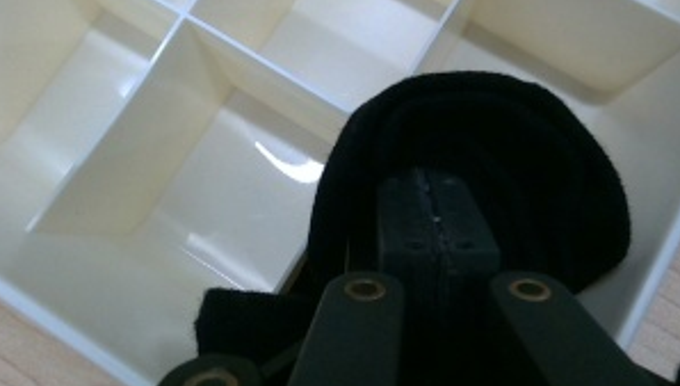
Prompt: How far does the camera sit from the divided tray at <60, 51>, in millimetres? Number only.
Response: 178

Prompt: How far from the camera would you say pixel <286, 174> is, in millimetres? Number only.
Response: 170

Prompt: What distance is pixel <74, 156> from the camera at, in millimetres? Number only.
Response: 176

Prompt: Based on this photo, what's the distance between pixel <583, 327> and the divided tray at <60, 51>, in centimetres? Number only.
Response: 18.6

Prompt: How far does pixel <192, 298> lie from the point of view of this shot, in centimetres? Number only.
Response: 16.4

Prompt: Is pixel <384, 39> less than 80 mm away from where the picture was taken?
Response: no

